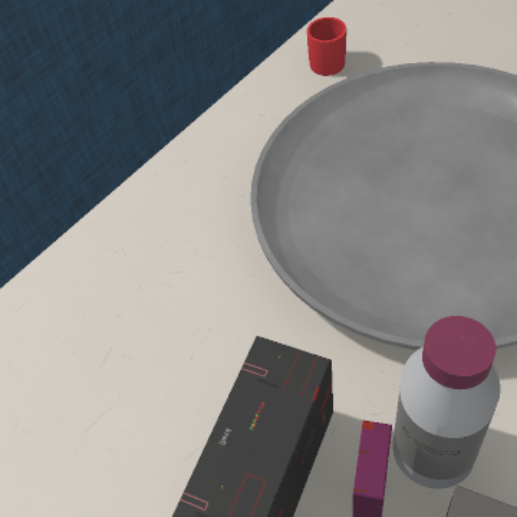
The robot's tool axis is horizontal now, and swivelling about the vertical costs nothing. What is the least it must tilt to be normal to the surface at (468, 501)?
90°
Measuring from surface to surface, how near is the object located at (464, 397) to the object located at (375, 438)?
0.7 cm
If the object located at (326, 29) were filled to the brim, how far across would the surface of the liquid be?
2.7 cm
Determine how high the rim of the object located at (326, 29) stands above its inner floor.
3.3 cm
